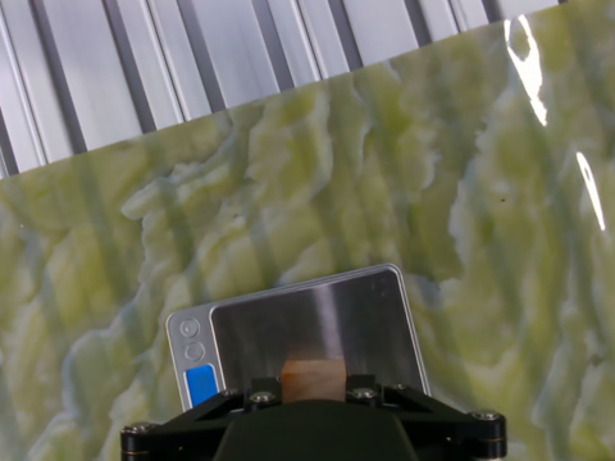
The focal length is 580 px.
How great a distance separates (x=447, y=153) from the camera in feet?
1.015

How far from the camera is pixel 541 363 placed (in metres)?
0.301

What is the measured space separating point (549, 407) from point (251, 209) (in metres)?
0.188

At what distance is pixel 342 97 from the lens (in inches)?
12.34

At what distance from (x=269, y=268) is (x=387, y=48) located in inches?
5.32

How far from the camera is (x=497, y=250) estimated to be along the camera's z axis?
1.002 feet

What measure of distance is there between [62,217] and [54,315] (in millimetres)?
53

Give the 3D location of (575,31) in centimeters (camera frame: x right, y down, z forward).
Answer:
(14.3, -10.6, 31.0)

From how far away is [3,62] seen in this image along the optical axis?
1.063ft

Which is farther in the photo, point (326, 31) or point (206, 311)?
point (326, 31)

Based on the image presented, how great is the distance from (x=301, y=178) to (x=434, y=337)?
0.111m

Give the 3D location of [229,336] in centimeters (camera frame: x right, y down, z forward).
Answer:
(-3.9, 5.4, 29.4)

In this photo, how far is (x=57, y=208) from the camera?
317 millimetres

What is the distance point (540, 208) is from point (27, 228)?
0.275 meters

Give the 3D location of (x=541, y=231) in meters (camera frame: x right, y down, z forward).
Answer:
(0.124, 0.000, 0.305)

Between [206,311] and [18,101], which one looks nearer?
[206,311]

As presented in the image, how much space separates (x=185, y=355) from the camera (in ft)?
0.974

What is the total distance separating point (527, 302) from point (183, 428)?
22.4 centimetres

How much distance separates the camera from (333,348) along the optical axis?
292mm

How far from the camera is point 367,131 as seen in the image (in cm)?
31.2
